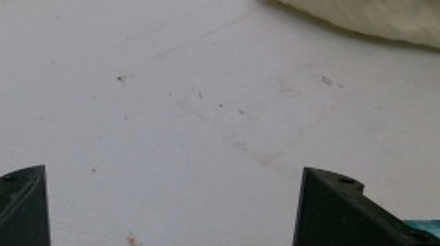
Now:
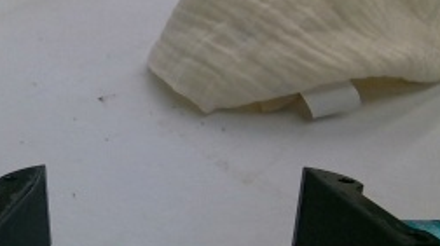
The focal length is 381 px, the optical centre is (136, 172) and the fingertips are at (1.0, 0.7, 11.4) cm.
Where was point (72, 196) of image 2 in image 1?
[92, 171]
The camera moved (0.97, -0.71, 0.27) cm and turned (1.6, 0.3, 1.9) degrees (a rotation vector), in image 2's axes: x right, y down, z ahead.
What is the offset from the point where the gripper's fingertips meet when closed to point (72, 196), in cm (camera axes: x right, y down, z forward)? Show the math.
Same point in image 1: (92, 171)
Lens distortion: small
Without the rotation = (92, 171) rotated by (-1.6, -0.3, -1.9) degrees = (90, 183)
Parallax in x = 90 - 72 = 18 px
Pixels from centre = 90 - 136 = -46 px
Depth = (focal length * move right - pixels from centre * move ahead) / parallax = (381 * 0.97 - (-46) * 0.27) / 18 = (369.57 - (-12.42)) / 18 = 381.99 / 18 = 21.2 cm
Right of the camera = (x - centre x) * depth / focal length = (72 - 136) * 21.2 / 381 = -3.6 cm
Down from the camera = (y - centre y) * depth / focal length = (196 - 172) * 21.2 / 381 = 1.3 cm
Offset = (right, down, depth) - fingertips = (-3.6, 1.3, 21.2) - (1.0, 0.7, 11.4) = (-4.6, 0.6, 9.8) cm
Between the fingers? no
